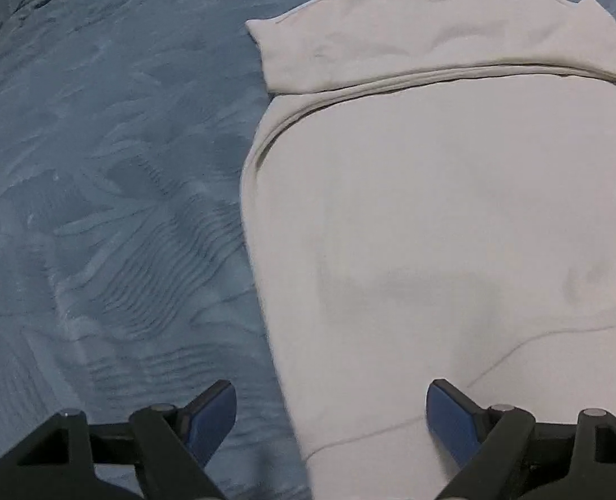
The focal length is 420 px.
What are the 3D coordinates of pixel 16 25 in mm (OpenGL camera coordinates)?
(-738, 585, -761)

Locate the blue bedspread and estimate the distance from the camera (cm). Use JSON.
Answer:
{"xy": [69, 199], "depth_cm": 30.0}

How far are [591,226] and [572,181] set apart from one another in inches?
1.46

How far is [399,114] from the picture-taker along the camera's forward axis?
28.5cm

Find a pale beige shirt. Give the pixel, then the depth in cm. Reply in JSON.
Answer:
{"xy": [465, 199], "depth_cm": 23.1}

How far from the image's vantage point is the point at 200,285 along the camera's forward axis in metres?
0.225

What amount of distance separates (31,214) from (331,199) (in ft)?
0.832

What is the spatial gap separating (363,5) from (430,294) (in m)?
0.379

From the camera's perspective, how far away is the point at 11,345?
226 mm

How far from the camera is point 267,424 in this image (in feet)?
0.577

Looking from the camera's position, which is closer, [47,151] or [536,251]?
[536,251]

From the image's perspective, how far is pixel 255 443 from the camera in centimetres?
17.2

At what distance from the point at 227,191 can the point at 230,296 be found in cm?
8.0

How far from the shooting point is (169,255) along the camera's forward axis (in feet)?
0.792

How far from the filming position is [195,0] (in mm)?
544

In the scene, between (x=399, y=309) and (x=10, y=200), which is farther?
(x=10, y=200)

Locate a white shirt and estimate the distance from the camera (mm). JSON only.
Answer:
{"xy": [437, 52], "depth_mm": 331}

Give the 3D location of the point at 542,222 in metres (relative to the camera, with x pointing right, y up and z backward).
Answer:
(0.132, 0.018, -0.213)

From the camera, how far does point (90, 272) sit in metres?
0.247

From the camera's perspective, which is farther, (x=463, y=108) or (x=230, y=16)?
(x=230, y=16)
